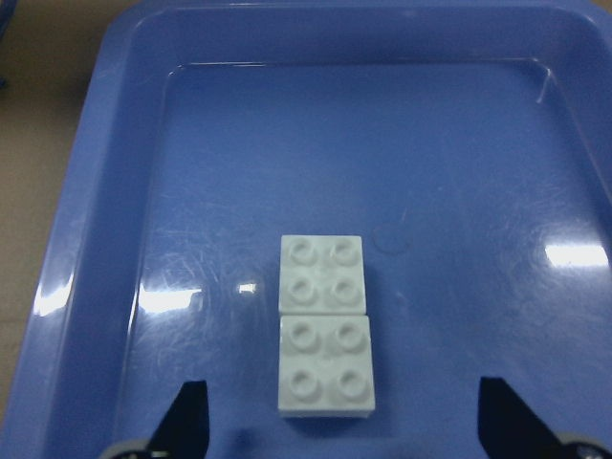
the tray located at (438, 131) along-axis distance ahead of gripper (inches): 3.1
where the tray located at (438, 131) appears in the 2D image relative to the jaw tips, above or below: above
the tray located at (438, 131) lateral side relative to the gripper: right
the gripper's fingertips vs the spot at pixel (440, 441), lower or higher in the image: higher
